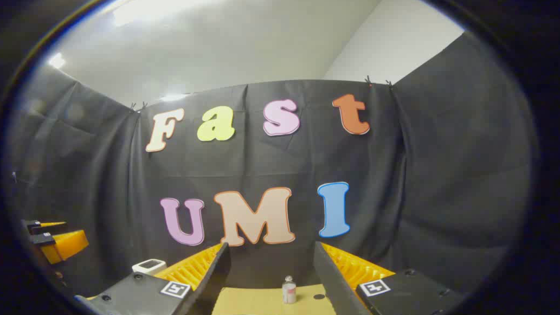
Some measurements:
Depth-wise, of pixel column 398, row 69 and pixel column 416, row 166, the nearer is pixel column 416, row 166.
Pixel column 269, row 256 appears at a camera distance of 73.3 cm.
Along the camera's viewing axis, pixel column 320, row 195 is 83.4 cm out.
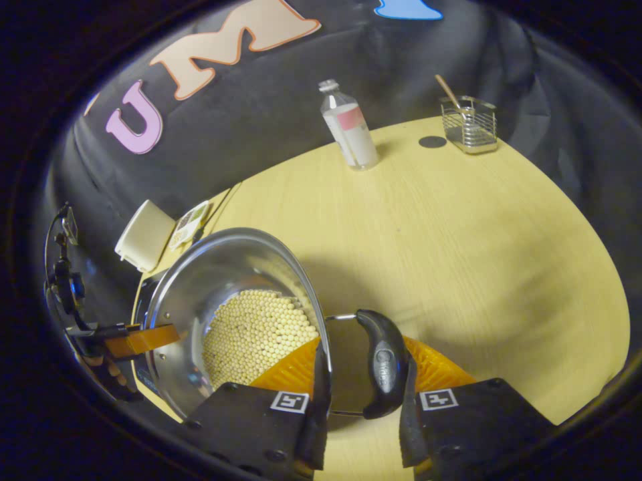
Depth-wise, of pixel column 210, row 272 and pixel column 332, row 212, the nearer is pixel column 210, row 272.
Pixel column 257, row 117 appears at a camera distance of 42.2 cm.
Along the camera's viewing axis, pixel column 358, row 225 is 28.5 cm out.
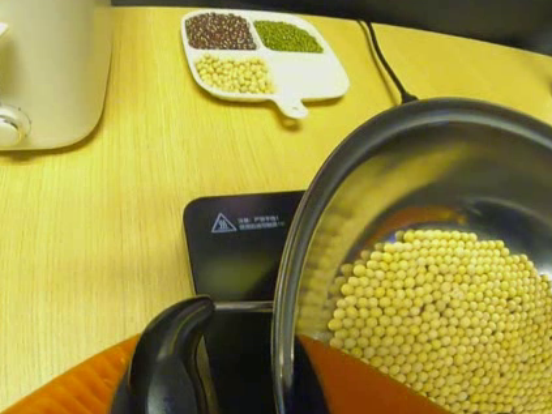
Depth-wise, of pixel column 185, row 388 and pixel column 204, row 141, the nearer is pixel column 185, row 388.
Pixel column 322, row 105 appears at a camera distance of 38.4 cm.
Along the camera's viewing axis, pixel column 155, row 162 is 29.5 cm out.
